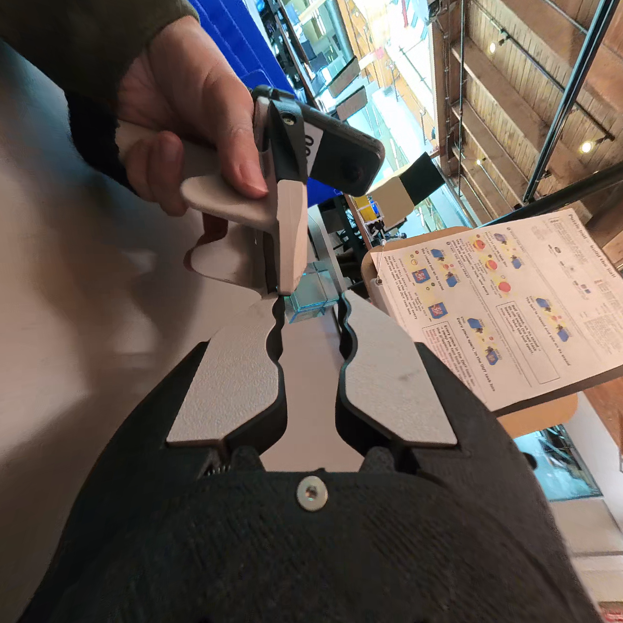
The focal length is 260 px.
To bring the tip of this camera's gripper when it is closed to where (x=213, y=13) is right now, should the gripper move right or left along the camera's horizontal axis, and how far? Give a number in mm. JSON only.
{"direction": "left", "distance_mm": 140}

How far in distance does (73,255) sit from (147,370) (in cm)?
7.3

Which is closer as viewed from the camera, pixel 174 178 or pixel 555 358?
pixel 174 178

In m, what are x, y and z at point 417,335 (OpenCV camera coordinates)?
(0.160, 0.037, 0.397)

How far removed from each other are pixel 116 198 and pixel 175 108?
76 mm

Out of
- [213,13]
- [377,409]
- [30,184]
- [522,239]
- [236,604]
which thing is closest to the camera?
[236,604]

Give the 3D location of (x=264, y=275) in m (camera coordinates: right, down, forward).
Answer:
(-0.030, -0.023, 0.167)

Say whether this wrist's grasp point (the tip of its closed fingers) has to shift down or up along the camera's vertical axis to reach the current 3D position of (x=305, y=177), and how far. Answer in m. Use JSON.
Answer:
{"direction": "up", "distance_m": 0.058}

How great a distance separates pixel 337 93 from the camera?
2.525m

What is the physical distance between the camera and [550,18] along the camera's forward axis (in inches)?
116.48

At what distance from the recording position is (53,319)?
0.401 ft

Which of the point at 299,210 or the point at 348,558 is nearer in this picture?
the point at 348,558

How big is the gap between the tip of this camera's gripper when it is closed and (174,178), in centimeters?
10.1

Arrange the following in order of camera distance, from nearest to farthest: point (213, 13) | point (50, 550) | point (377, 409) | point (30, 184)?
point (377, 409) < point (50, 550) < point (30, 184) < point (213, 13)

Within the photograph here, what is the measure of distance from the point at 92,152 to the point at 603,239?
4.445 meters

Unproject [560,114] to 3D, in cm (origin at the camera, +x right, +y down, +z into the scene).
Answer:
(279.7, -221.7, 293.9)

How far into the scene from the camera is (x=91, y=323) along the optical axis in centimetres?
13.6

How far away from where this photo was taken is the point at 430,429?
0.214ft

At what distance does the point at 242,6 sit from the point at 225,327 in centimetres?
52.6

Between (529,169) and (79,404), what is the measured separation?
662.3cm

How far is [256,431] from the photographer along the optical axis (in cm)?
6.8

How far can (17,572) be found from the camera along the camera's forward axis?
0.087 meters

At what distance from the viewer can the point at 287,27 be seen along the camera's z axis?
3211 mm

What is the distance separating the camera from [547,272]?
0.449 m

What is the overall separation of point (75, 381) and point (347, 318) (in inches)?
5.02

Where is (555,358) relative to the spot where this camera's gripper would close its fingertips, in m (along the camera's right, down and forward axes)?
(0.367, 0.078, 0.248)

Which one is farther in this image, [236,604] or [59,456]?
[59,456]
